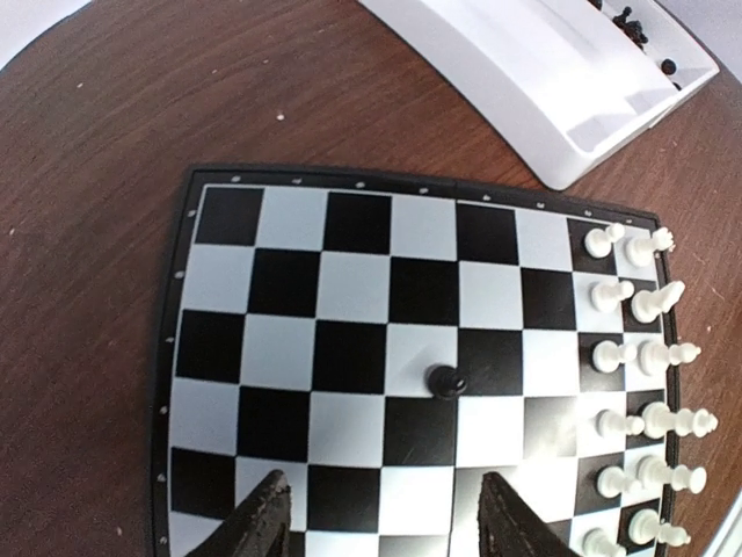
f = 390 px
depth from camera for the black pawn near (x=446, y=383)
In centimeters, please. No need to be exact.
That's 16 centimeters.

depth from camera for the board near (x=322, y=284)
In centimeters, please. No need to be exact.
That's 17 centimeters.

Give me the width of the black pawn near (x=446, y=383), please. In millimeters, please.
I'd say 16 millimeters.

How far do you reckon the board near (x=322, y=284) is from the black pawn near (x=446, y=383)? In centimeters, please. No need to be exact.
Around 7 centimeters.

